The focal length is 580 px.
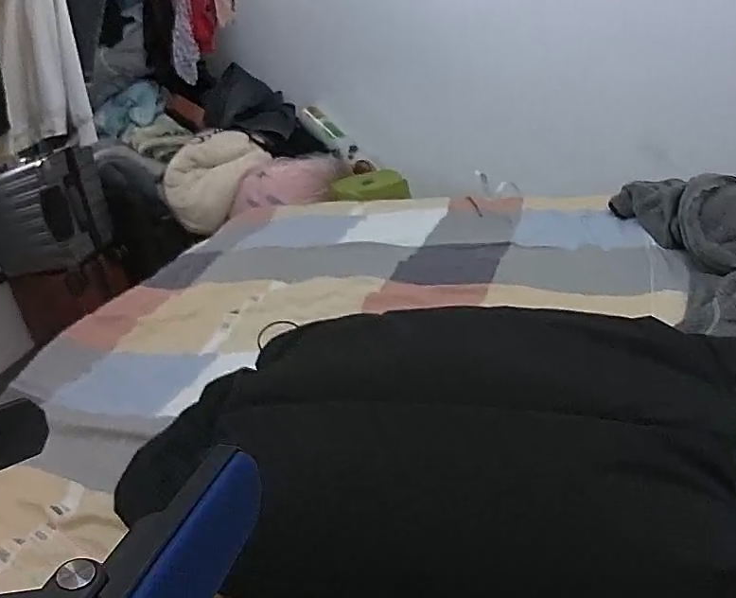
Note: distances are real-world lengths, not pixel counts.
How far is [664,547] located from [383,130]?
210.3 cm

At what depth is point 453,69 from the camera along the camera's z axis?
2.000 metres

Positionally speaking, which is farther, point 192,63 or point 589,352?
point 192,63

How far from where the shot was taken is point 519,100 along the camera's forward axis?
6.414 ft

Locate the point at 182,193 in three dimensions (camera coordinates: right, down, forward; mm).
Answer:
(-704, -379, 2066)

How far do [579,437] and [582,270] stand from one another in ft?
1.944

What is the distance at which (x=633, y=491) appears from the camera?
31.1cm

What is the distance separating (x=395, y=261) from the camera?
3.403 feet

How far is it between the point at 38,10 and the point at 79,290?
3.280ft

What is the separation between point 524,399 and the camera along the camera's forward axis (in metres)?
0.384

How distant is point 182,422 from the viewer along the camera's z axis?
19.73 inches

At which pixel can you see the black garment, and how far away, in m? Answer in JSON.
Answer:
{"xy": [490, 465], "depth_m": 0.346}

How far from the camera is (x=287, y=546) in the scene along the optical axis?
366mm

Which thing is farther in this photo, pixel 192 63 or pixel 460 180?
pixel 460 180

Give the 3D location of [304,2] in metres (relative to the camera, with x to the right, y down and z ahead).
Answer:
(-0.302, -1.162, 2.096)

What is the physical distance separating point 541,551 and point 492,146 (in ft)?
6.381

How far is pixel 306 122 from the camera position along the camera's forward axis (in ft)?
7.403
